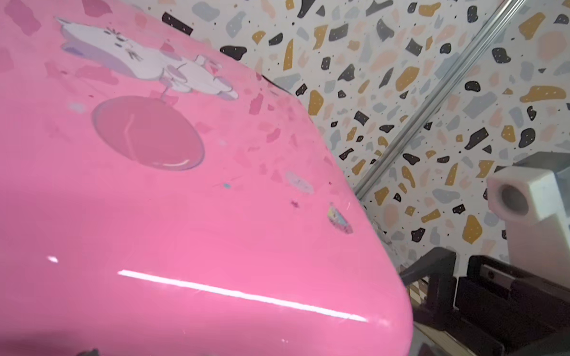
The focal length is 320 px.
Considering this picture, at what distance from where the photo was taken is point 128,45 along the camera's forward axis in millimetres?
215

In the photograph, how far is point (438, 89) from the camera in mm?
875

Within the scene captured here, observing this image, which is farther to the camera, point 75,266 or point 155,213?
point 155,213

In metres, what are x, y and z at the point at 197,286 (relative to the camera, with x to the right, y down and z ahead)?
(-0.031, 0.036, 0.110)

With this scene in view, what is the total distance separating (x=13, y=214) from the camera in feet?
0.289

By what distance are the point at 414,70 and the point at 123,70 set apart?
2.506 ft

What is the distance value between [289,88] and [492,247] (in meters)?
0.563

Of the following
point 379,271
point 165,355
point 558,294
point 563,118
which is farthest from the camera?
point 563,118

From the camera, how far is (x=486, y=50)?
81.5 cm

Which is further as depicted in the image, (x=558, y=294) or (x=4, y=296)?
(x=558, y=294)

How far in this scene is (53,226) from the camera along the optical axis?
92mm

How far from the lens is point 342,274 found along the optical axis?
155 millimetres

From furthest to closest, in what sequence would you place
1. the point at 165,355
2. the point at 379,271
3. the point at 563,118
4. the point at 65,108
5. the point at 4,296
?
the point at 563,118 → the point at 379,271 → the point at 65,108 → the point at 165,355 → the point at 4,296

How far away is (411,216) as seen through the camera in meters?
0.899

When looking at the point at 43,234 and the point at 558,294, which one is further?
the point at 558,294

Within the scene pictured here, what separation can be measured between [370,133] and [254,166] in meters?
0.751

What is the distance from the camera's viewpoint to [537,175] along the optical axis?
0.679ft

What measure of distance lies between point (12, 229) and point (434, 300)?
0.937 feet

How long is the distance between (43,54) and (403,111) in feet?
2.812

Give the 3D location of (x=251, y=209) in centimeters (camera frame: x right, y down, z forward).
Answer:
(-1.6, 1.4, 14.6)

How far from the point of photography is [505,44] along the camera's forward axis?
0.787m

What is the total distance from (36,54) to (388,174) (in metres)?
0.917

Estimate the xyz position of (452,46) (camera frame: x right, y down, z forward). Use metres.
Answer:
(0.395, -0.293, 0.806)
